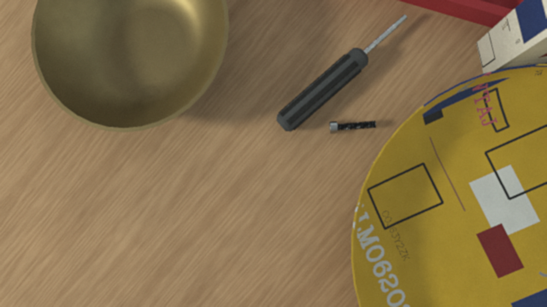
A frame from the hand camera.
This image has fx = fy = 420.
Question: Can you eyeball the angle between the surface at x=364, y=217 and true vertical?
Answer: About 50°

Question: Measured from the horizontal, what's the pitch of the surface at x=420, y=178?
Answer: About 1°

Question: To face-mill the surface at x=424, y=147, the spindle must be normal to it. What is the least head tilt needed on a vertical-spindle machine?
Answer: About 21°

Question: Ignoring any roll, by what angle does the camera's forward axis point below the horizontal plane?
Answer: About 82°

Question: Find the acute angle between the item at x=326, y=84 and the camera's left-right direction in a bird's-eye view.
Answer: About 41°

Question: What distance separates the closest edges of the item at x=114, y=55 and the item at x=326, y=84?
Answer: About 53 mm

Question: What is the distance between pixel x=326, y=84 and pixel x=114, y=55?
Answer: About 169 mm

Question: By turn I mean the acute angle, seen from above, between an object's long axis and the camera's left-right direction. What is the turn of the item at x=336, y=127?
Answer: About 4°

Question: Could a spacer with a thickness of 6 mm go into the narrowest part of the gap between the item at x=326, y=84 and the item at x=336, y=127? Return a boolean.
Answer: True

